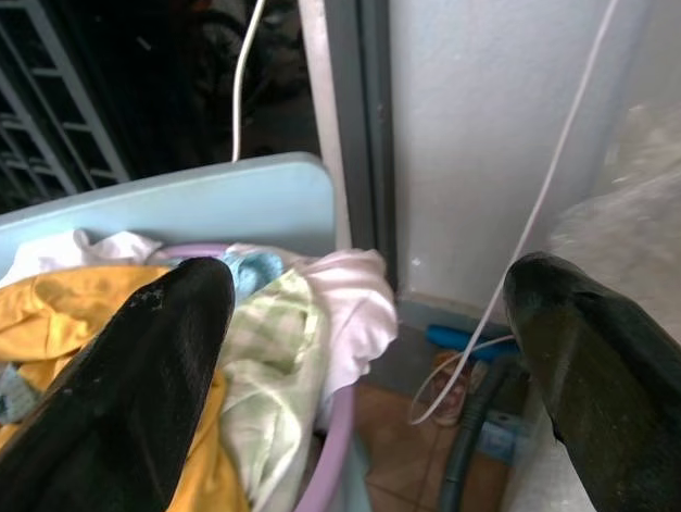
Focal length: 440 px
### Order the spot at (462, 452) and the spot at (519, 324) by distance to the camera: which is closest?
The spot at (519, 324).

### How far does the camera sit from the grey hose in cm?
83.8 cm.

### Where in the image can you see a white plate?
Can't see any white plate.

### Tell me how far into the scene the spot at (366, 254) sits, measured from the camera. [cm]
30.0 cm.

